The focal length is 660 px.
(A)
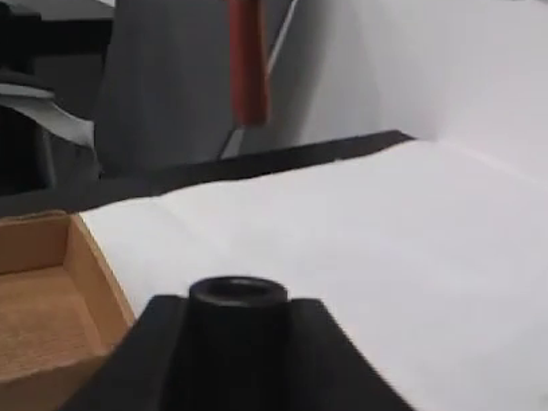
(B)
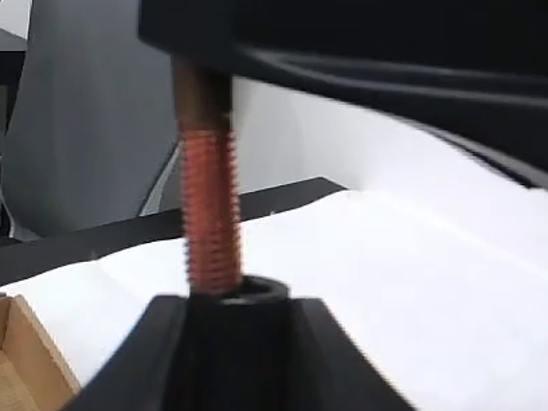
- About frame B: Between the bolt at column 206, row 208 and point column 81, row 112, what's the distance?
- about 96.6 centimeters
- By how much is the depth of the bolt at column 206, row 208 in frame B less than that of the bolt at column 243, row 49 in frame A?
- 3.3 centimeters
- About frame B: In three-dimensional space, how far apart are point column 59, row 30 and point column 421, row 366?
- about 82.3 centimeters
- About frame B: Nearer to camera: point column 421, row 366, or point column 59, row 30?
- point column 421, row 366
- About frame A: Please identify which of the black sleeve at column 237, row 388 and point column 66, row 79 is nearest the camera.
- the black sleeve at column 237, row 388
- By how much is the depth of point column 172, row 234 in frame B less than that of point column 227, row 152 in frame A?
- 29.1 centimeters
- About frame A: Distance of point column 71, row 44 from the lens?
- about 132.3 centimeters
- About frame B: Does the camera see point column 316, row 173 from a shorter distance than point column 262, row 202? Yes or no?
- no
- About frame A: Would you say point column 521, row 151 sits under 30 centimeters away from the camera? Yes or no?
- no
